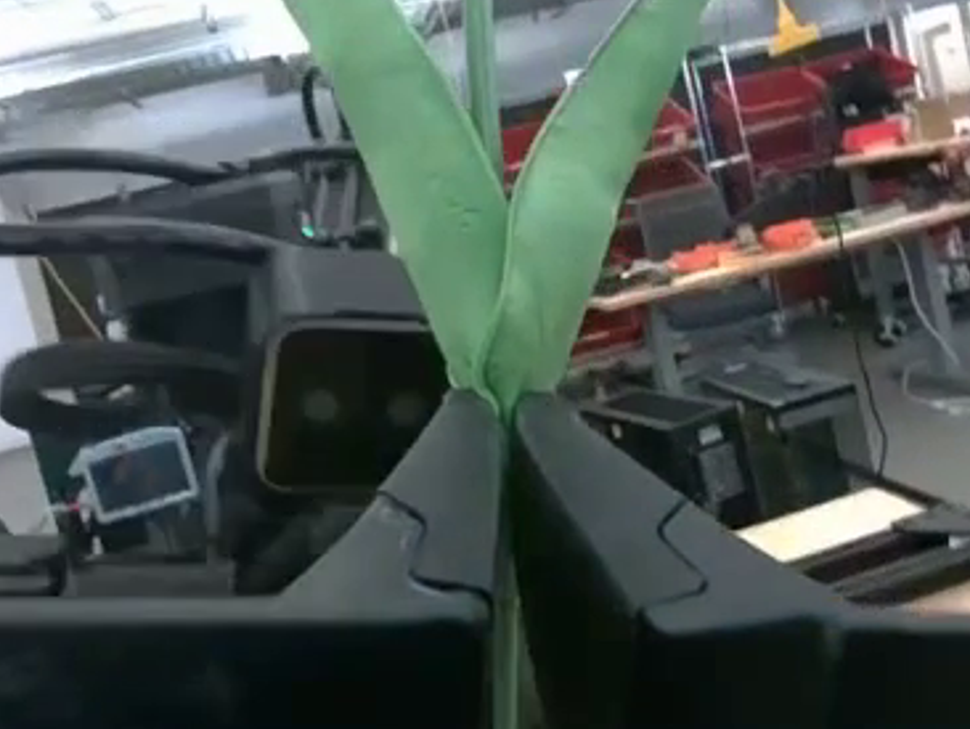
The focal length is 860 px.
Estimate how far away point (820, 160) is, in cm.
397.1
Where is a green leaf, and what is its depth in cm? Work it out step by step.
Pixel: (587, 173)
Endpoints: (541, 132), (635, 169)
Size in pixels = sqrt((635 - 541)**2 + (169 - 132)**2) = 101 px
Physical size ~ 1.4 cm
Depth = focal length * physical size / size in pixels = 860 * 1.4 / 101 = 11.9 cm
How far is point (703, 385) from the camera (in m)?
2.484
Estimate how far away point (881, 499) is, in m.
0.780
